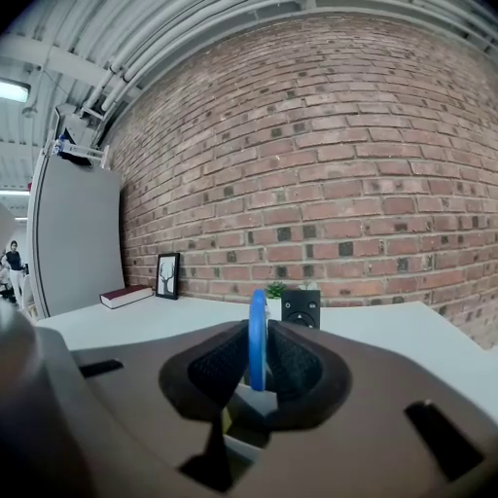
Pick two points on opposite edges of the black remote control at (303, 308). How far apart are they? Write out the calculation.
Actual size ≈ 4.1 cm
Opposite edges: (281, 308), (320, 308)
Size in the image = 320 - 281 = 39 px
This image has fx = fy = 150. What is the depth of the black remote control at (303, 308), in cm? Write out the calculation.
Distance = focal length × actual size / size in the image = 150 × 4.1 / 39 = 15.8 cm
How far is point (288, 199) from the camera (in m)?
0.437
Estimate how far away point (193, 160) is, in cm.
56.0
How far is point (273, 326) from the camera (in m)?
0.095
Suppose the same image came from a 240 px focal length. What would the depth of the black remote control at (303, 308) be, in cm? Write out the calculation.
Distance = focal length × actual size / size in the image = 240 × 4.1 / 39 = 25.2 cm
